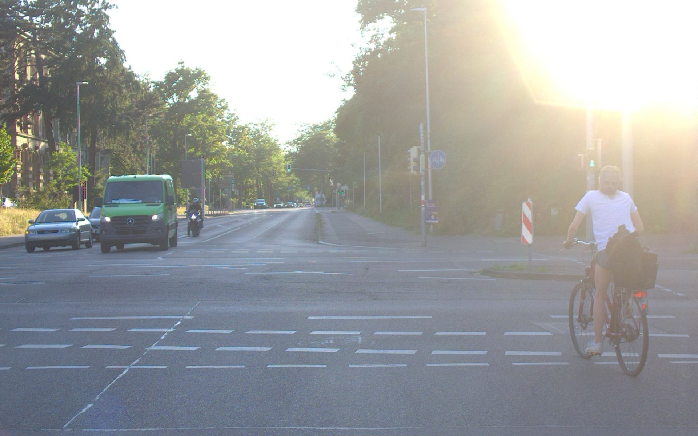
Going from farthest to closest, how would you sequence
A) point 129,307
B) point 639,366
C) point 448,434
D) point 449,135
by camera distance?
point 449,135
point 129,307
point 639,366
point 448,434

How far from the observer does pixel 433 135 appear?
158 ft

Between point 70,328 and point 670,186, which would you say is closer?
point 70,328

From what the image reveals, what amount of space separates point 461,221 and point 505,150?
12.1 feet

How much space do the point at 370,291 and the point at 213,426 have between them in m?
11.5

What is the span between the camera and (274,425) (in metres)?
8.36

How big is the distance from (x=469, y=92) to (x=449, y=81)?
0.95 metres

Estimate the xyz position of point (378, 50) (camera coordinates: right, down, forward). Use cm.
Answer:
(141, -717, 5524)

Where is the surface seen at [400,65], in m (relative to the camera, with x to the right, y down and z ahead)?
(2.43, -6.64, 56.07)

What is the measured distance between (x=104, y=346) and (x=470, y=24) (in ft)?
110

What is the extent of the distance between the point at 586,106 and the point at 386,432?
36.1 m

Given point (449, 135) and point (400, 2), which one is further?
point (400, 2)

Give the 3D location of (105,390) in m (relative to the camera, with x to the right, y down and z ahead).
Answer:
(-1.92, 1.40, 9.96)

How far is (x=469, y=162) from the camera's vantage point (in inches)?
1854

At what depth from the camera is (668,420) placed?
861 centimetres

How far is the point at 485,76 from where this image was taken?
5081 cm

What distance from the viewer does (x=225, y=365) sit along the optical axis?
11318 millimetres

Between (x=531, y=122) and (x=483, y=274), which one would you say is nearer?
(x=483, y=274)

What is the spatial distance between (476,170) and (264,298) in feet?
95.1

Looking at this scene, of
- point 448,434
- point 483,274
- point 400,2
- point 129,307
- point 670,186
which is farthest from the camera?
point 400,2

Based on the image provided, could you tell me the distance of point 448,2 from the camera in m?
54.3

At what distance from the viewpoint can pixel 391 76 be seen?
1986 inches

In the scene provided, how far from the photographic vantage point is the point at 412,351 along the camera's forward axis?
40.3 feet
